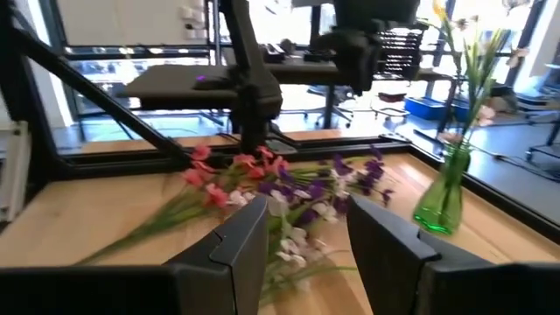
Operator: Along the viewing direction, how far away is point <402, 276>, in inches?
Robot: roughly 3 in
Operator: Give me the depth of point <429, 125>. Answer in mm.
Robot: roughly 3627 mm
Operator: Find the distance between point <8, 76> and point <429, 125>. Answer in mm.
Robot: roughly 3940 mm
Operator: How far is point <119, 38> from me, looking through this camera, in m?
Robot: roughly 2.49 m
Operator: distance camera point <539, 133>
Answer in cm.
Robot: roughly 353 cm
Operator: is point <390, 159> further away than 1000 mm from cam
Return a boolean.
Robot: false
